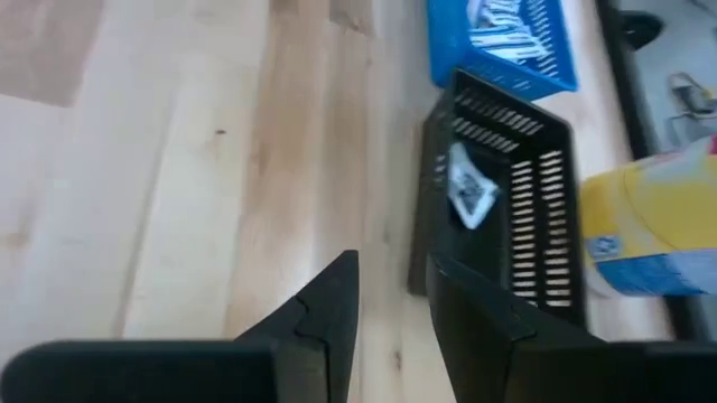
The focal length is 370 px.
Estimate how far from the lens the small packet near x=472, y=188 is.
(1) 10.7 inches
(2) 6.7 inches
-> (1) 10.7 inches
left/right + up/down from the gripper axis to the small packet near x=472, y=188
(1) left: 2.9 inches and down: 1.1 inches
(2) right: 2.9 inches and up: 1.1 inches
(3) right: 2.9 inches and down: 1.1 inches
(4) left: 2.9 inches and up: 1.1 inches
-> (3) right: 2.9 inches and down: 1.1 inches
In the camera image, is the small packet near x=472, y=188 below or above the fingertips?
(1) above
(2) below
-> (1) above
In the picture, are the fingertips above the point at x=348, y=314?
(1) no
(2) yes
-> (2) yes
